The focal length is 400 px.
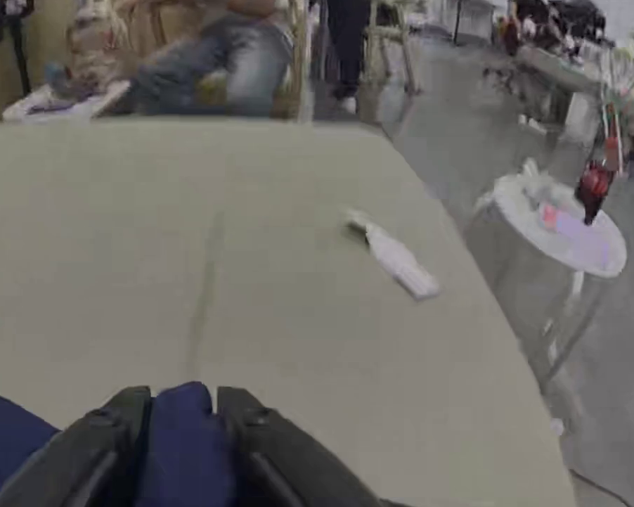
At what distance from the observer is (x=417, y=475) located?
289 mm

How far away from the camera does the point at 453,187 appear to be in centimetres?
178.1

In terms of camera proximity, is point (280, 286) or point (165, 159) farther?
point (165, 159)

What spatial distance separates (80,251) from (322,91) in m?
2.62

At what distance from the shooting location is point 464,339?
0.41 metres

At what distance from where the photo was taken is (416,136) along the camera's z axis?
7.294 feet

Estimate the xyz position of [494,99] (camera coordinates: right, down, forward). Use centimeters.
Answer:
(170.2, -131.0, 335.3)

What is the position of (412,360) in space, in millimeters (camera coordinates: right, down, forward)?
(95, 100, 379)

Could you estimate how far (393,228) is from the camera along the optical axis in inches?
21.68

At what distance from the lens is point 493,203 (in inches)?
28.70

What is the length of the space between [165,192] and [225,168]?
0.12 meters

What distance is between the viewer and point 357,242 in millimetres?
510

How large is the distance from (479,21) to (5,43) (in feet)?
24.63

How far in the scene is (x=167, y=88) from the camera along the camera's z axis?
1.05 m

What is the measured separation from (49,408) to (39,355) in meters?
0.06

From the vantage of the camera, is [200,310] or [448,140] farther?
[448,140]

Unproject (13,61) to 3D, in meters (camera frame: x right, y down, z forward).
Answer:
(-1.272, -0.866, 1.253)

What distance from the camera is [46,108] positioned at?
112.5 centimetres

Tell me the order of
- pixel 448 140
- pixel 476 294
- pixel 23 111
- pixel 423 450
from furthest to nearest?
1. pixel 448 140
2. pixel 23 111
3. pixel 476 294
4. pixel 423 450

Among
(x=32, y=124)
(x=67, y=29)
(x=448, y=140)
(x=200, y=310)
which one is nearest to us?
(x=200, y=310)

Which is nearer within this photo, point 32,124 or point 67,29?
point 32,124

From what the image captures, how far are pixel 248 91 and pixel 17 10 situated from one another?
1149 mm

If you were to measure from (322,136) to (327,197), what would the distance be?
245 mm
